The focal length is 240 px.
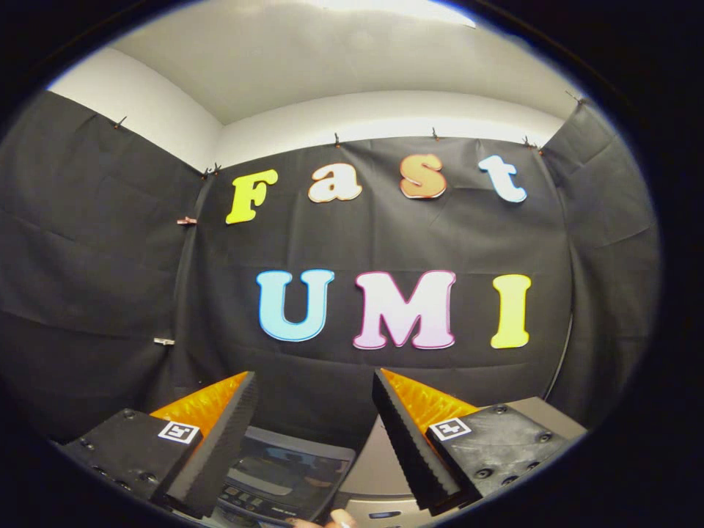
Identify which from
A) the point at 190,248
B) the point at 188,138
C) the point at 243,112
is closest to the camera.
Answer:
the point at 190,248

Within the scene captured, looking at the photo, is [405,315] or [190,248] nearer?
[405,315]

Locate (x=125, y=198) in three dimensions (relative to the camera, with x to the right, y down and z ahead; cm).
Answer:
(-101.6, -37.5, 68.7)

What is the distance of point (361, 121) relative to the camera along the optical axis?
5.356 ft

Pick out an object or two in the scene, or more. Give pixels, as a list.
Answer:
- washing machine [288, 477]

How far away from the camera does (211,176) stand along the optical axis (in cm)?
126.1

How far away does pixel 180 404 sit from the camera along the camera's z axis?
73 mm

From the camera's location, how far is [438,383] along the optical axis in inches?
27.30

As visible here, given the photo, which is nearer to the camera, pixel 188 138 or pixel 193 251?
pixel 193 251

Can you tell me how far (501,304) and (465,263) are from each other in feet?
0.725

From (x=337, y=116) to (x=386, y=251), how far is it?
65.08 inches

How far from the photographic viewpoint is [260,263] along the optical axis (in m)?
0.970

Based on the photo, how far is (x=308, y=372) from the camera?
792 millimetres

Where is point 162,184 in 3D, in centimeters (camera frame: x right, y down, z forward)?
(-98.8, -51.7, 92.3)

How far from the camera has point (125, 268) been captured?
693mm

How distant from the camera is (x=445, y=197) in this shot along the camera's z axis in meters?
0.898

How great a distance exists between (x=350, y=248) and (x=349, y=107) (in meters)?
1.755

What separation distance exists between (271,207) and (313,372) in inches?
33.35
